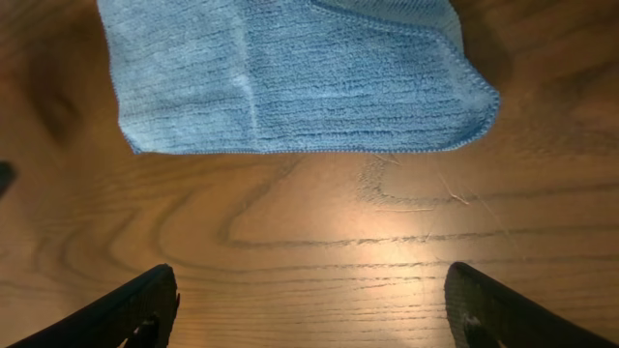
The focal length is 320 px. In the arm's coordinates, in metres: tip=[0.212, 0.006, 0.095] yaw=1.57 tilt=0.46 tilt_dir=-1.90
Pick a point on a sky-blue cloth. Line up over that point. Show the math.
Sky-blue cloth: at (261, 76)
Where the gripper would land: (386, 183)
Error right in the image: about -0.082 m
Error up in the image: about 0.063 m
Image right, in the arm's axes = (cos(yaw), sin(yaw)) = (cos(1.57), sin(1.57)) = (0.001, 1.000)
Image up, in the arm's axes = (-sin(yaw), cos(yaw)) = (-1.000, 0.001)
Move = error right * image right + error up * image up = -0.082 * (0.001, 1.000) + 0.063 * (-1.000, 0.001) = (-0.063, -0.082) m
Target = tip + move = (0.212, 0.006) + (-0.063, -0.082) = (0.149, -0.076) m
Distance to move = sqrt((-0.063)^2 + (-0.082)^2) = 0.103 m
Already lined up (within 0.02 m)? 0.103 >= 0.02, so no
